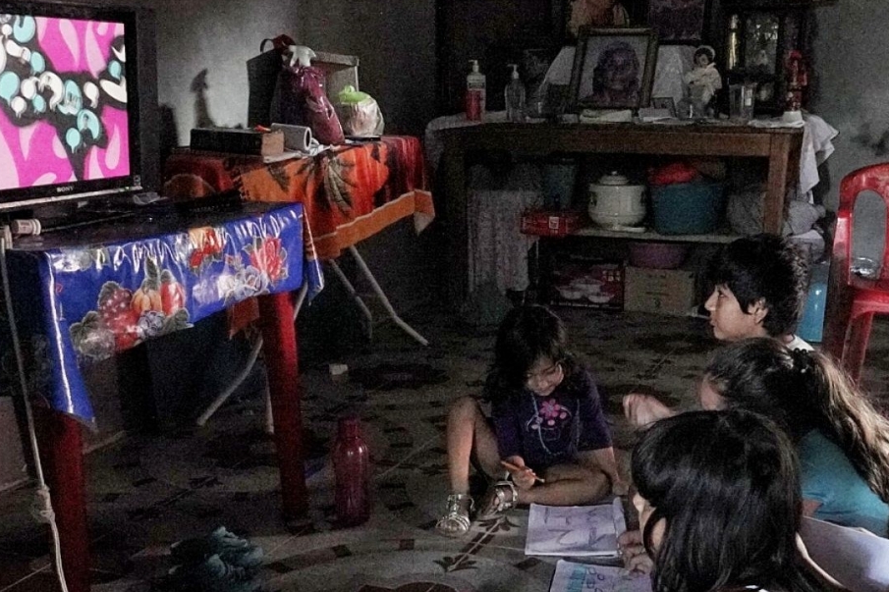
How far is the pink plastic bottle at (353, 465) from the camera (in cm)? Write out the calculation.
Edge pixels: (348, 417), (354, 526)
Physical size: about 23.4 cm
Apparent size = sqrt((354 - 348)^2 + (526 - 417)^2) = 109 px
Focal length: about 1090 px
Distance = focal length * physical size / apparent size = 1090 * 23.4 / 109 = 234.0 cm
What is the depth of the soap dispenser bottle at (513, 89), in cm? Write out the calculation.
Edge pixels: (515, 64), (515, 121)
Physical size: about 23.0 cm
Apparent size = 121 - 64 = 57 px
Distance = focal length * physical size / apparent size = 1090 * 23.0 / 57 = 439.8 cm
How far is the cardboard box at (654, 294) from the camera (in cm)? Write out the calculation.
Edge pixels: (623, 289), (694, 294)
Physical size: about 29.0 cm
Apparent size = sqrt((694 - 623)^2 + (294 - 289)^2) = 71 px
Distance = focal length * physical size / apparent size = 1090 * 29.0 / 71 = 445.2 cm
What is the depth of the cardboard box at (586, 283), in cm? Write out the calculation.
Edge pixels: (548, 281), (624, 286)
Physical size: about 31.5 cm
Apparent size = sqrt((624 - 548)^2 + (286 - 281)^2) = 76 px
Distance = focal length * physical size / apparent size = 1090 * 31.5 / 76 = 451.8 cm
